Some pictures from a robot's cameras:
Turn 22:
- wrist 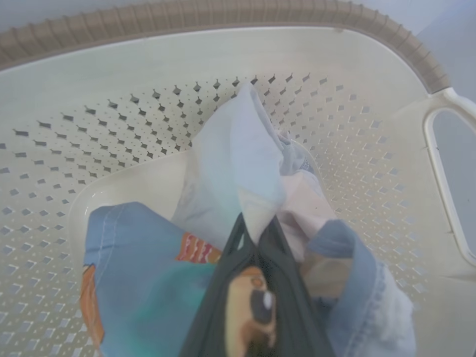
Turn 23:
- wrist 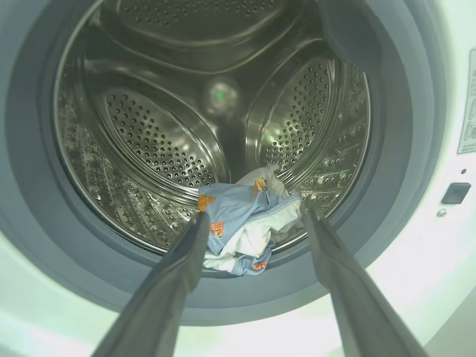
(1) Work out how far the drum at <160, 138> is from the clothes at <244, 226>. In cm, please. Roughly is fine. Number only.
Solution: 29
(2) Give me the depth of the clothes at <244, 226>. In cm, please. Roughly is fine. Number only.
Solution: 28
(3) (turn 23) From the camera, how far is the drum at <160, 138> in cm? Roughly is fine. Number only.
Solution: 49
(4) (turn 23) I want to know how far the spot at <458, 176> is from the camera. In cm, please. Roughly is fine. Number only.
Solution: 18
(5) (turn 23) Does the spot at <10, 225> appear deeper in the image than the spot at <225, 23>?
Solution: No
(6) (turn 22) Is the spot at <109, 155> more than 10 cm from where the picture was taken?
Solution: Yes
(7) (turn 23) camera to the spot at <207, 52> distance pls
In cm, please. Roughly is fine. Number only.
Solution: 40
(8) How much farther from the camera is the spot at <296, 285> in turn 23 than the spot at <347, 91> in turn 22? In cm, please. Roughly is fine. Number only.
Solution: 10
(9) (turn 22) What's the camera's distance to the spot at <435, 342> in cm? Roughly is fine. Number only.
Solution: 13
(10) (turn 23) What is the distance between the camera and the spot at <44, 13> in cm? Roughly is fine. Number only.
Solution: 11
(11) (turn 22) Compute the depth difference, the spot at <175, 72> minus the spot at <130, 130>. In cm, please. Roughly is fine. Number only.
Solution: -3
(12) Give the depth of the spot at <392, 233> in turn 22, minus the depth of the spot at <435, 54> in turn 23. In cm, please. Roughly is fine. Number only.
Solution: 4
